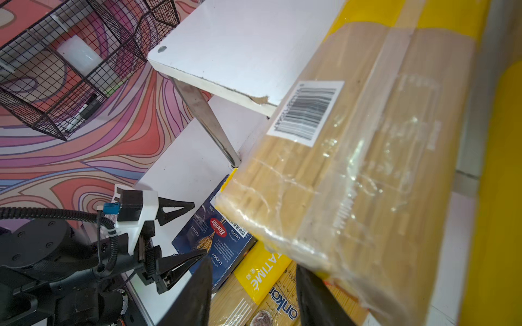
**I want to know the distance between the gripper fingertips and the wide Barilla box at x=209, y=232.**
334 millimetres

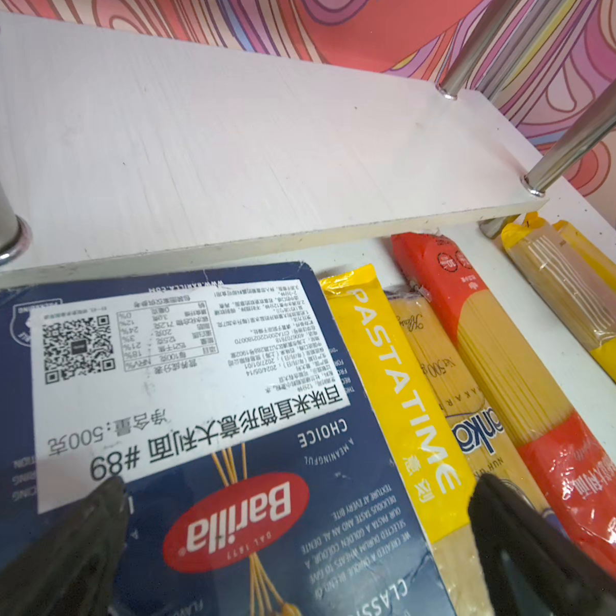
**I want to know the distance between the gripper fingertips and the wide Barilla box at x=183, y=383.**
61 millimetres

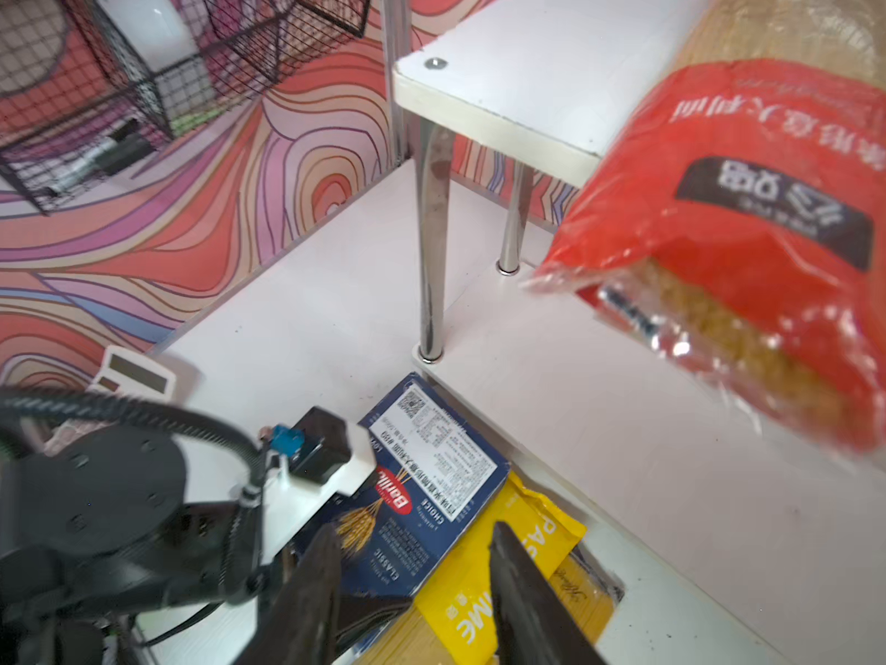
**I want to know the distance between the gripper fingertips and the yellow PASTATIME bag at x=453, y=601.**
301 millimetres

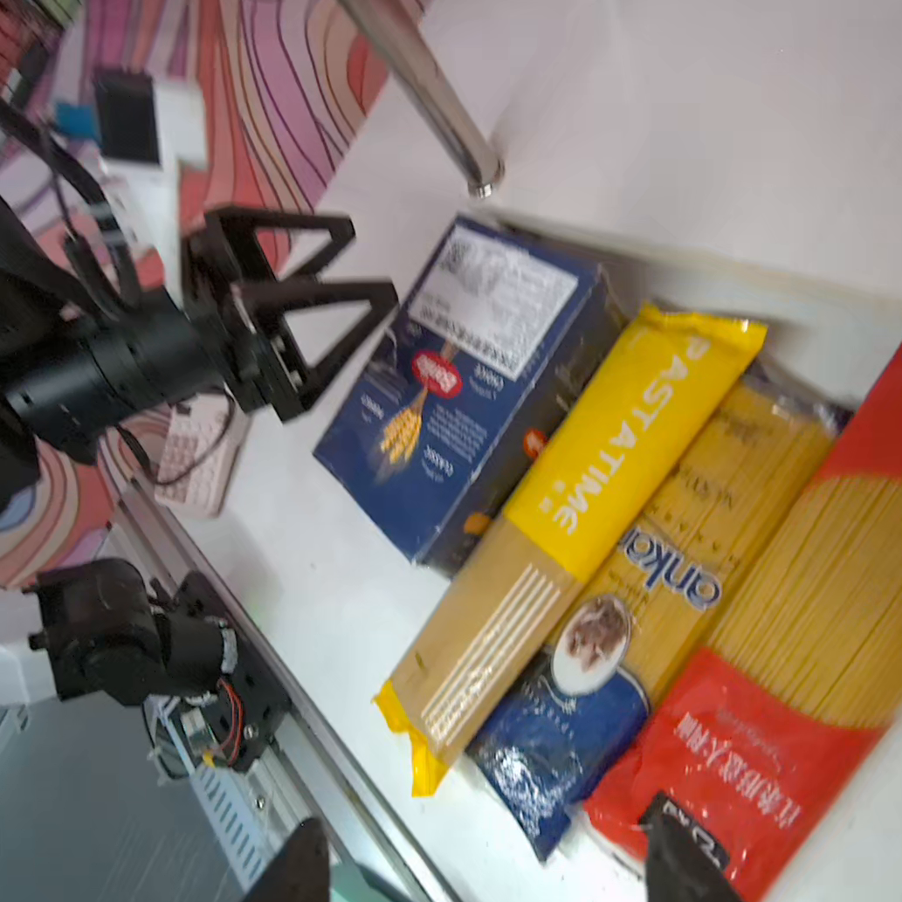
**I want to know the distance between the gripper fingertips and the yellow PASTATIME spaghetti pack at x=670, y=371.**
300 millimetres

